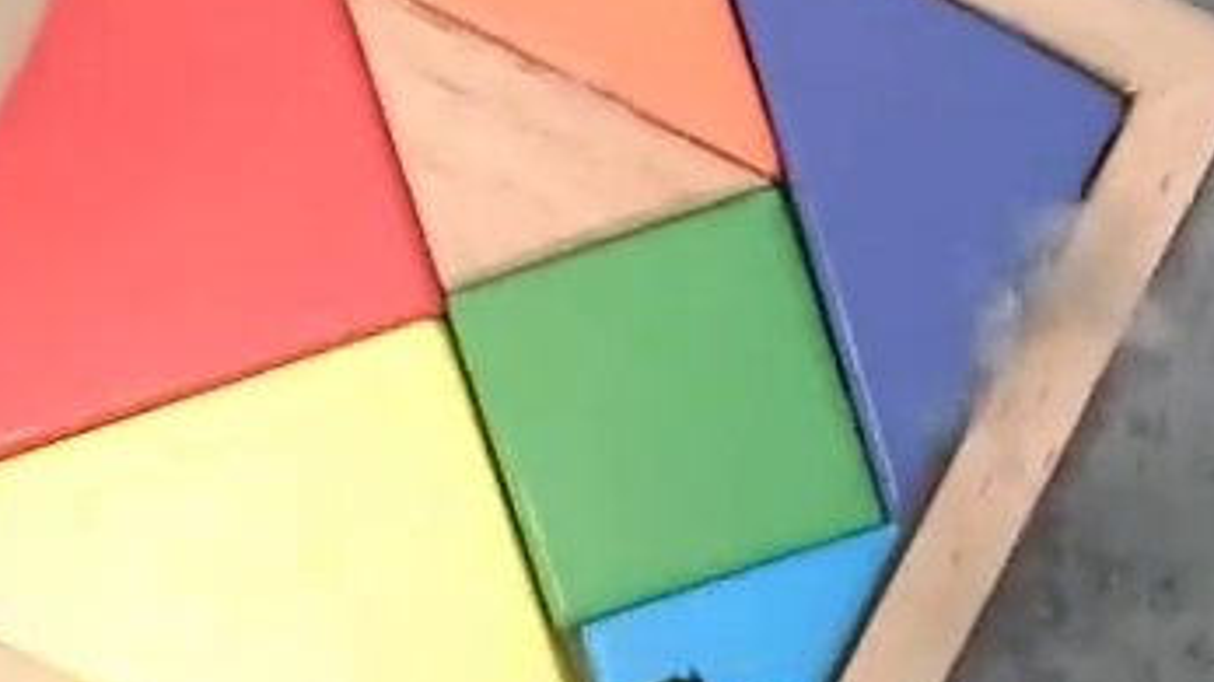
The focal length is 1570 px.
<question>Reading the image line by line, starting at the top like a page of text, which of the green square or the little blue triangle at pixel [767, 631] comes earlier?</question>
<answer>The green square</answer>
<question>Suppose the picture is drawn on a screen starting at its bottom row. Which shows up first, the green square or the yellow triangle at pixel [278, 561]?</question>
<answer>The yellow triangle</answer>
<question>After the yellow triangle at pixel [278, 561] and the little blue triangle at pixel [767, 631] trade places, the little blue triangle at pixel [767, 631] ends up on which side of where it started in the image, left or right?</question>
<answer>Left</answer>
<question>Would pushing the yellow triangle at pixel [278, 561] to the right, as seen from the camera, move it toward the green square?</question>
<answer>Yes</answer>
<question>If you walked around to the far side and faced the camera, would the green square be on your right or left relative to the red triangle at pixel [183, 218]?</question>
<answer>Left</answer>
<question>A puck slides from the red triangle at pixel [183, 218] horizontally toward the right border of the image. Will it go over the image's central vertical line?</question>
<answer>Yes</answer>
